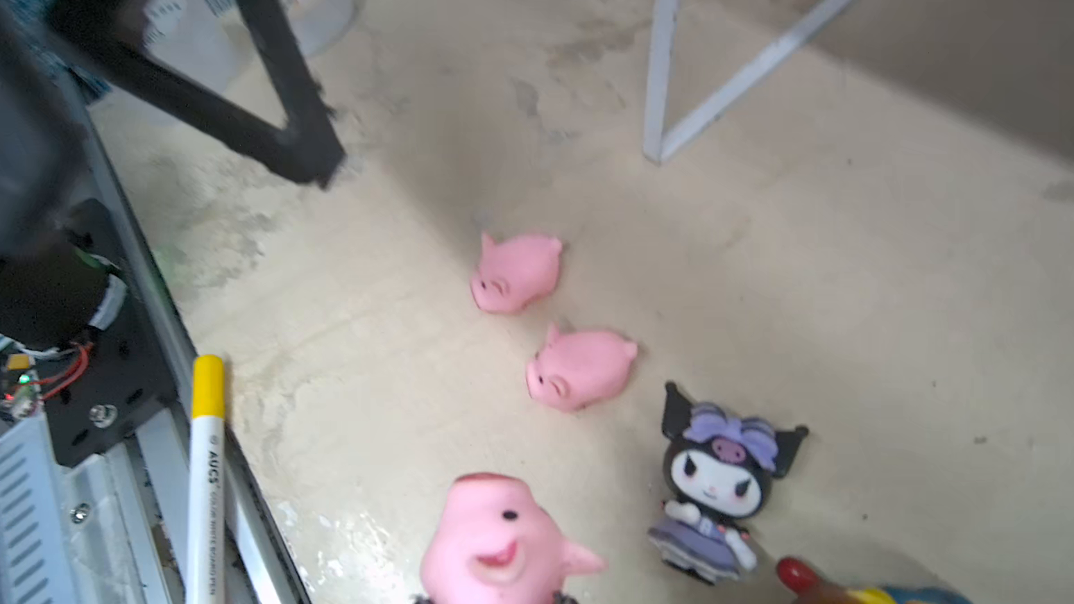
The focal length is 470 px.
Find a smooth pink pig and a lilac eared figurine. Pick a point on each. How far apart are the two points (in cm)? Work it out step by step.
Smooth pink pig: pixel (580, 366), depth ≈ 19.9 cm
Lilac eared figurine: pixel (728, 455), depth ≈ 16.7 cm
Gap across the image ≈ 5.6 cm
Depth gap = 19.9 - 16.7 = 3.2 cm
Distance = √(gap across the image² + depth gap²) = √(5.6² + 3.2²) = 6.4 cm
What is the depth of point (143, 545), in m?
0.241
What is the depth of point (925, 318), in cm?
20.2
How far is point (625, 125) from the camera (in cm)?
28.0
